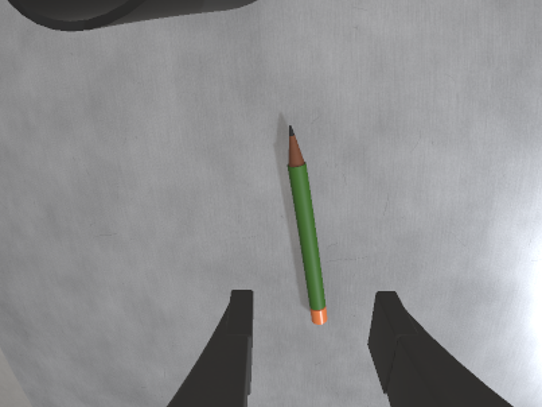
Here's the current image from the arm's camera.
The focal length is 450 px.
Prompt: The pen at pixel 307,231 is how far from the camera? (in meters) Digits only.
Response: 0.220

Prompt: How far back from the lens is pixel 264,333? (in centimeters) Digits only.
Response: 27.0

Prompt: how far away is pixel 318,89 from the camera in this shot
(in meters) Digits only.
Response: 0.198

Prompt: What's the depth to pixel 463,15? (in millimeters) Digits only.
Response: 165

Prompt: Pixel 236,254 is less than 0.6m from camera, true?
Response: Yep

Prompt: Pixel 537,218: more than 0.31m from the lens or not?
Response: Nope

